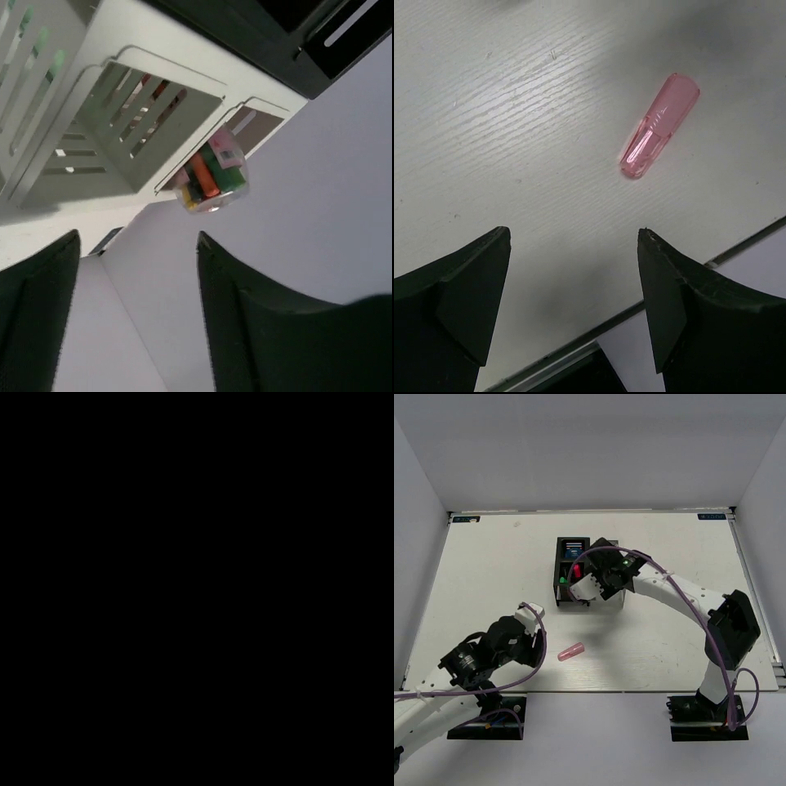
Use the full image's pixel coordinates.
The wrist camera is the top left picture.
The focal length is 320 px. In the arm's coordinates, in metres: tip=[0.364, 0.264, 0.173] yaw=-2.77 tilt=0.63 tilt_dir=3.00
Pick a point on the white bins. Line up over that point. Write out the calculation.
White bins: at (37, 123)
Spot straight below the gripper: (104, 183)
Gap right in the image ~ -0.015 m
Gap up in the image ~ 0.058 m
Image right, in the arm's axes = (cos(yaw), sin(yaw)) = (cos(-2.77), sin(-2.77)) = (-0.932, -0.363)
Image up, in the arm's axes = (-sin(yaw), cos(yaw)) = (0.363, -0.932)
Move = gap right * image right + gap up * image up = -0.015 * (-0.932, -0.363) + 0.058 * (0.363, -0.932) = (0.035, -0.049) m
Goal = tip + move = (0.364, 0.264) + (0.035, -0.049) = (0.399, 0.215) m
Distance to move = sqrt(0.035**2 + (-0.049)**2) = 0.060 m
Already lined up (within 0.02 m)? 0.060 >= 0.02, so no
